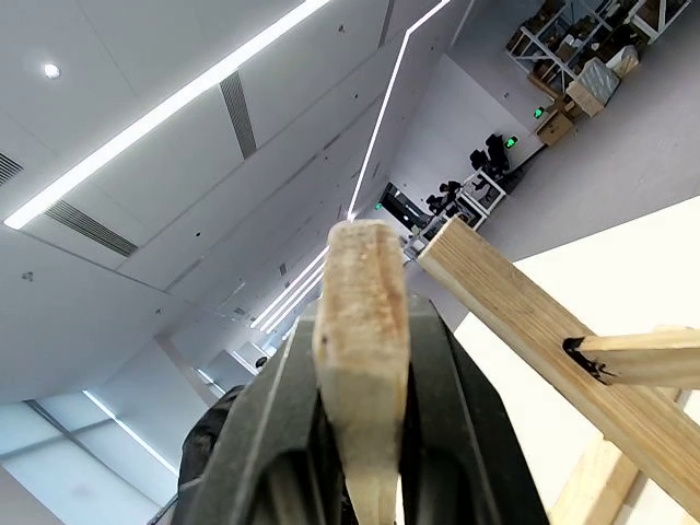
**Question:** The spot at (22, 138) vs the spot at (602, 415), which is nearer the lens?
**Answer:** The spot at (602, 415)

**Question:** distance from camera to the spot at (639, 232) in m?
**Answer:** Around 0.453 m

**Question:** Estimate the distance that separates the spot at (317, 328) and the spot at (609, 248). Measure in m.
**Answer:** Around 0.568 m

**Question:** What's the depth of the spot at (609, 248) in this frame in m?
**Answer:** Around 0.486 m

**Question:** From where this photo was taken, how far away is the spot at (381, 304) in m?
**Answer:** Around 0.062 m

